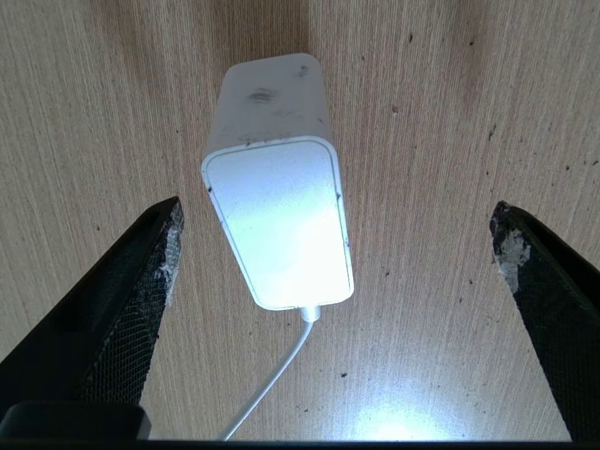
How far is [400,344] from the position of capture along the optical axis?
6.84 inches

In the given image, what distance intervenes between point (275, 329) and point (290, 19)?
117 millimetres

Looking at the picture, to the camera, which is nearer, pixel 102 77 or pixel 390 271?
pixel 102 77

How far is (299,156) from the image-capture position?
0.265 feet

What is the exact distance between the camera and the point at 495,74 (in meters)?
0.127

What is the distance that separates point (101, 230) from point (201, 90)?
67mm

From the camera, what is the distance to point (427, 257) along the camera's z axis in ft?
0.509

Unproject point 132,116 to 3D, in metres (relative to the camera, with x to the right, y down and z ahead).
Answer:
(-0.056, -0.036, 0.135)

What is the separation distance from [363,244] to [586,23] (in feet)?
0.322

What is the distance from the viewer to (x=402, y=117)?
134 mm

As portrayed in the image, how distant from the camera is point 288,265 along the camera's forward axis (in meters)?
0.101

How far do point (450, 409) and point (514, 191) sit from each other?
0.111 meters

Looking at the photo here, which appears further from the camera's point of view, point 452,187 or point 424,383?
point 424,383

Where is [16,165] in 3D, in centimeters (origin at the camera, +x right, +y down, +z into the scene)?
(-10.1, -2.1, 14.4)

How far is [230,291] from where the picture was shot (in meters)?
0.164

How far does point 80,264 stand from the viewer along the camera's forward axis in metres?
0.160

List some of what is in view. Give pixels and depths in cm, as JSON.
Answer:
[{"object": "adapter", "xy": [278, 225], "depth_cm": 9.2}, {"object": "desk", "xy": [528, 125], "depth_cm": 13.3}]

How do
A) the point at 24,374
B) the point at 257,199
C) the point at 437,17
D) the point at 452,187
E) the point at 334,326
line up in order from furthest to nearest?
the point at 334,326 > the point at 452,187 > the point at 437,17 > the point at 257,199 > the point at 24,374
